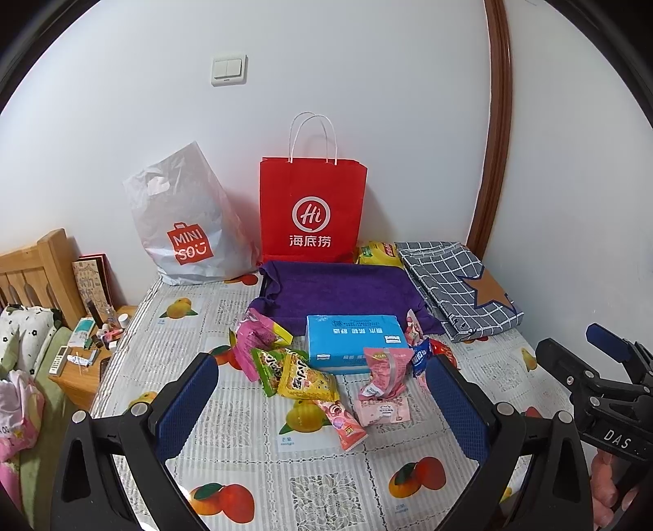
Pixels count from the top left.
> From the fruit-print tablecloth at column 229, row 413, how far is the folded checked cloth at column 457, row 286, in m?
about 0.587 meters
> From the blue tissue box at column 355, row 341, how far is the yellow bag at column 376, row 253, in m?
about 0.345 meters
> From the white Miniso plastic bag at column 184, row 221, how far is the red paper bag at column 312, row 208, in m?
about 0.279 meters
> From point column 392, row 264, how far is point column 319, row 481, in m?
about 0.534 meters
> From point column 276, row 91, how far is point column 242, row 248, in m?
about 0.405 meters
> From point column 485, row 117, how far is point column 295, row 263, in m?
about 0.766 meters
